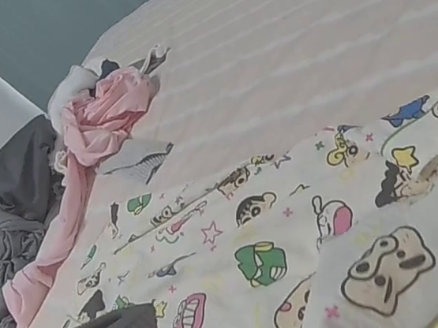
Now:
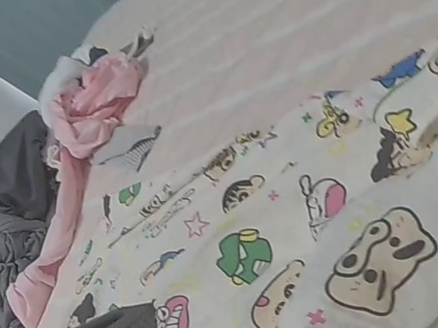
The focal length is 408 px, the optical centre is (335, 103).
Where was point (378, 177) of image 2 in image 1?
[381, 203]
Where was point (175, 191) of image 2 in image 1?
[188, 203]
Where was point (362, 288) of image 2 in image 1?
[372, 291]
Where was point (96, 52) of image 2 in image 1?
[108, 65]
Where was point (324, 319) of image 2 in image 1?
[339, 314]
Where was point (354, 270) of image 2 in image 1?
[367, 274]
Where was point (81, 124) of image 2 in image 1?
[92, 133]
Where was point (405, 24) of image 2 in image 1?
[412, 71]
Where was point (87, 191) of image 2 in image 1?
[91, 198]
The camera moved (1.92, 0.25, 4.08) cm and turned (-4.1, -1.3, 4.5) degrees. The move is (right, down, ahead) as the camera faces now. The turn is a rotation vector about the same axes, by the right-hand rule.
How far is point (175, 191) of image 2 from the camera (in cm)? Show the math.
In image 1: (188, 203)
Lens distortion: too large to triangulate
Estimated depth: about 40.6 cm
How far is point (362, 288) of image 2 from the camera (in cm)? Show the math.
In image 1: (372, 291)
Lens distortion: too large to triangulate
Estimated depth: about 16.9 cm
